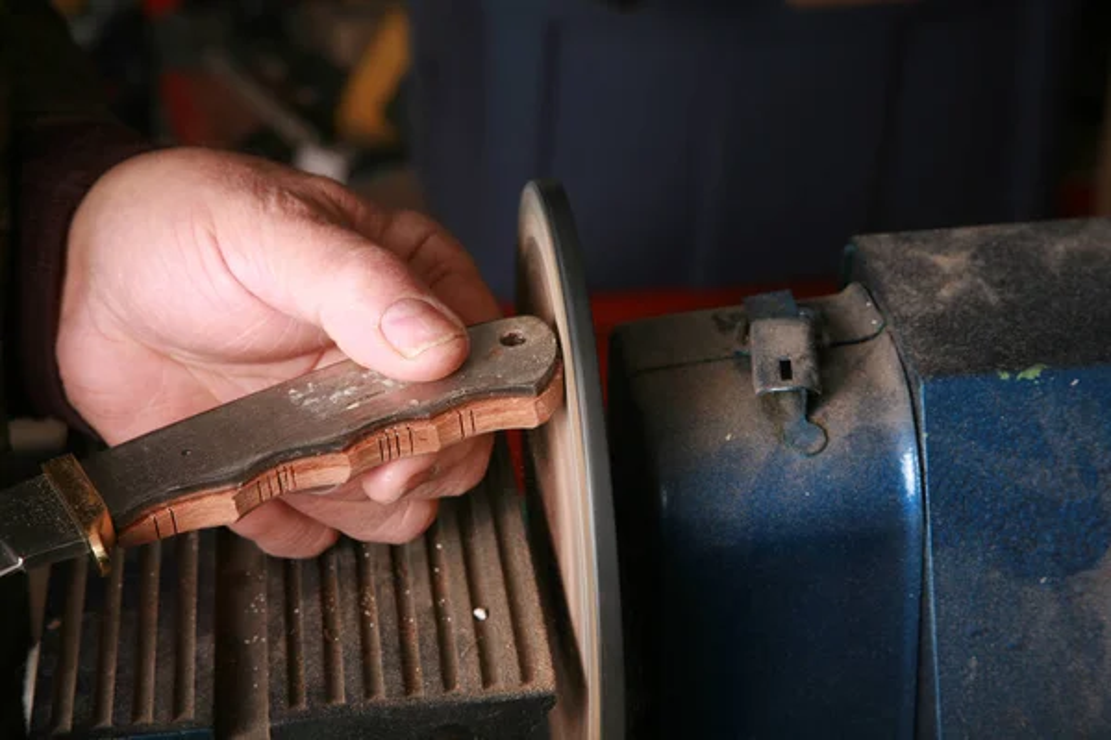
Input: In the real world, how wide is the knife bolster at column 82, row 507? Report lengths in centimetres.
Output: 0.8
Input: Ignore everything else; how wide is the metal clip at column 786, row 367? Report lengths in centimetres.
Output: 1.6
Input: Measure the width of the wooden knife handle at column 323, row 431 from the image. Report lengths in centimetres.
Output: 2.6
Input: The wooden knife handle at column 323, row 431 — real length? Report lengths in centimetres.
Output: 11.0
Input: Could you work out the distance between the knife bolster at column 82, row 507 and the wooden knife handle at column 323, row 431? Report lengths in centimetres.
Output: 5.6
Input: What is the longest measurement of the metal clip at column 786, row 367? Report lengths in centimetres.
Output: 3.9
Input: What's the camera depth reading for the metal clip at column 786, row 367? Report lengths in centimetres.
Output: 47.1
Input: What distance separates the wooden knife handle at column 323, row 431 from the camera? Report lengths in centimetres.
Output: 45.7
